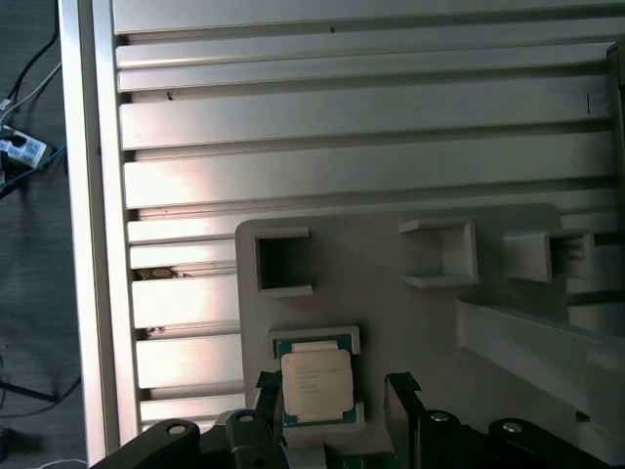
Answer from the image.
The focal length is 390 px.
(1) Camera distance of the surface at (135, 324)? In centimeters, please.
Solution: 25.4
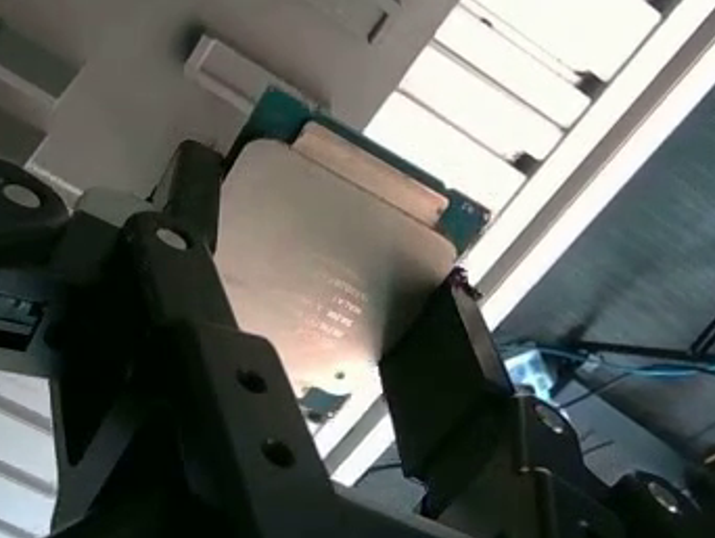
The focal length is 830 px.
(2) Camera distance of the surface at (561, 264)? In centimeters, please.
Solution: 133.4
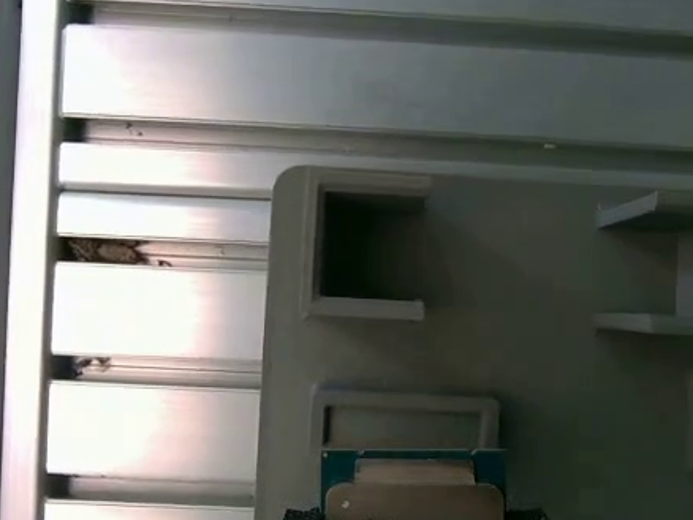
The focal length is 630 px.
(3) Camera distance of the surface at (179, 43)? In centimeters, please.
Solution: 21.4
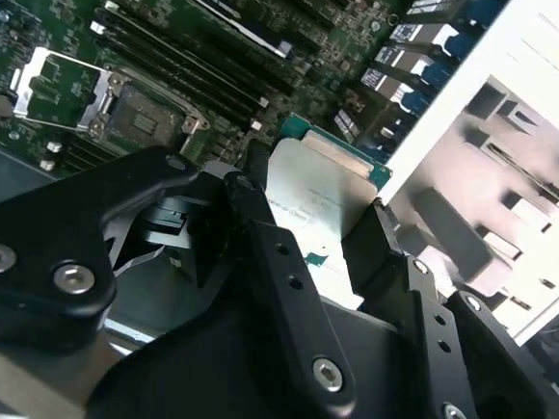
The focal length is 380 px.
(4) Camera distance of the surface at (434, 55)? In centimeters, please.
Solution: 23.2
